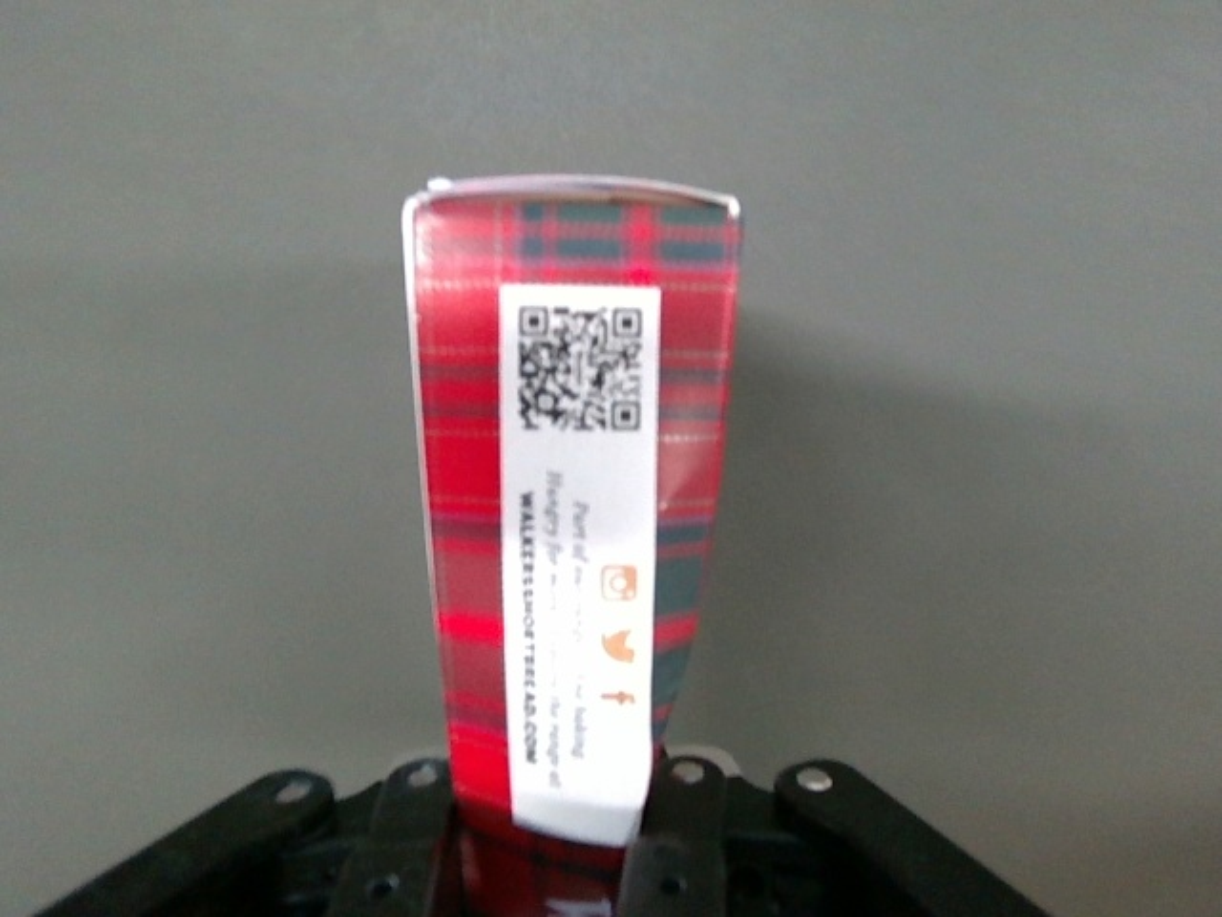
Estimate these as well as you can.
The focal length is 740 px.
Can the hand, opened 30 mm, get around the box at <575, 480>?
Nope.
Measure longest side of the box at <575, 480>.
close to 102 mm
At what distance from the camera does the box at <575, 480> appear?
Somewhere near 105 mm.
